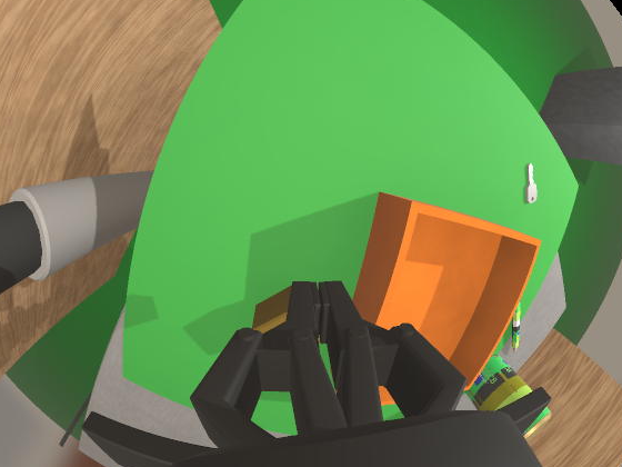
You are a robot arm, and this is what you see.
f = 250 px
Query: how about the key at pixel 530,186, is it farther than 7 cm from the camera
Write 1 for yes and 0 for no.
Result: 1
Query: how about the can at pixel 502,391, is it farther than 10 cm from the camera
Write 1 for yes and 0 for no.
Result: 1
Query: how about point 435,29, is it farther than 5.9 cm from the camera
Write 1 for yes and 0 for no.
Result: 1
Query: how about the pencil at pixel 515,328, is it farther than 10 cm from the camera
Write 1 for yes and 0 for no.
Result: 1
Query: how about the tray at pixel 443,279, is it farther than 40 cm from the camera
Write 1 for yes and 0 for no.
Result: 0
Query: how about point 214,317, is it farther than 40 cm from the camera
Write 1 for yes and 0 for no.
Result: 0
